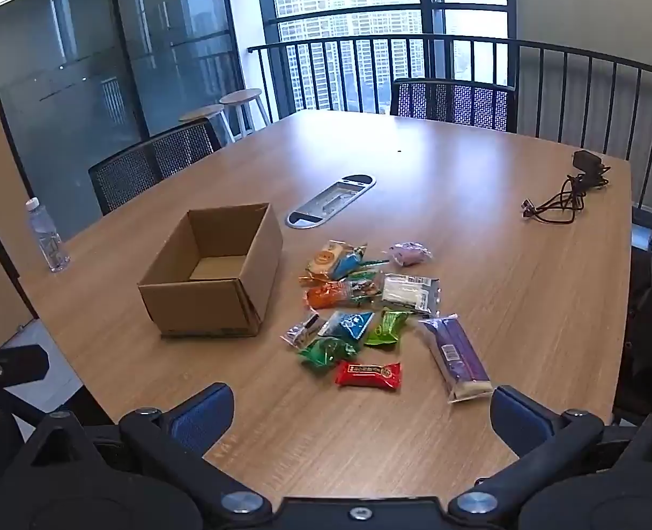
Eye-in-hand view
depth of pixel [574, 202]
=> 0.697 m
Tell me the distance between the camera and pixel [204, 329].
=> 0.524 m
Of pixel [108, 434] and pixel [596, 5], which is a longer way from the camera?
=> pixel [596, 5]
Distance of pixel [402, 233] from the lens?
=> 0.690 m
camera to pixel [324, 73] distance pls
=> 2.325 m
Let me know the depth of pixel [481, 271].
=> 0.576 m
